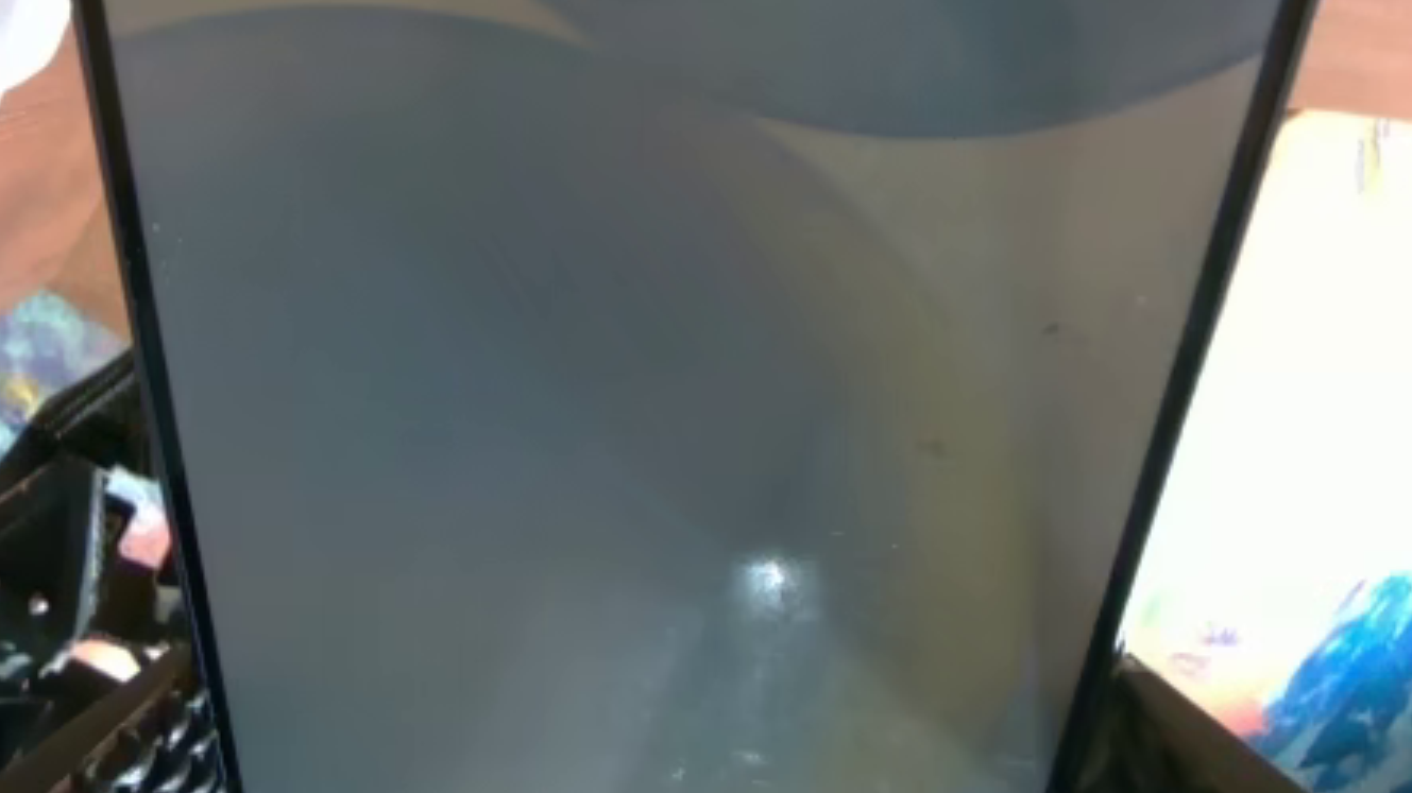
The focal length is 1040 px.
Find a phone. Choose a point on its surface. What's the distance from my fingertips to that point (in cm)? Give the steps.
Where the fingertips would meet: at (592, 702), depth ≈ 9.5 cm
Phone: at (699, 335), depth ≈ 7.0 cm
Ahead = object depth − fingertip depth = 7.0 − 9.5 = -2.5 cm
Right of the fingertips ≈ 0.8 cm
Down from the fingertips ≈ -3.4 cm
Distance = √(ahead² + right² + down²) = √((-2.5)² + 0.8² + (-3.4)²) = 4.3 cm
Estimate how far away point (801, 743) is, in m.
0.085
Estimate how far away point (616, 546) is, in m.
0.078
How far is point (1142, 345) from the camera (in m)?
0.069
